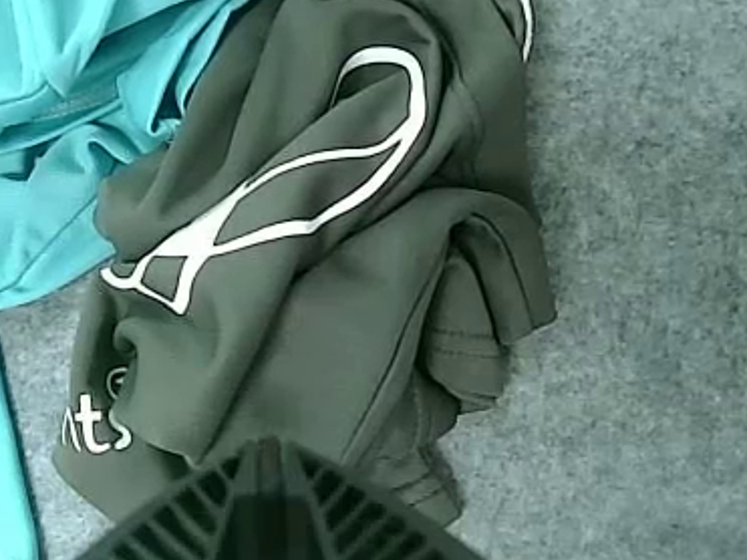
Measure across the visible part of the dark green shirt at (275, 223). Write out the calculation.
Real size ≈ 11.5 cm
Endpoints: (99, 220), (538, 228)
Size in the image = √((538 − 99)² + (228 − 220)²) = 439 px
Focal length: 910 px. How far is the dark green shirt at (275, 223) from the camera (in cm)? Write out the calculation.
Distance = focal length × real size / size in the image = 910 × 11.5 / 439 = 23.8 cm
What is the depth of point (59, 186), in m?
0.25
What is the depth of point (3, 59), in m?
0.24
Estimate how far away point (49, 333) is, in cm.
26.3
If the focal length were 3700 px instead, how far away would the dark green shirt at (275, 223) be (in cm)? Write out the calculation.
Distance = focal length × real size / size in the image = 3700 × 11.5 / 439 = 96.9 cm
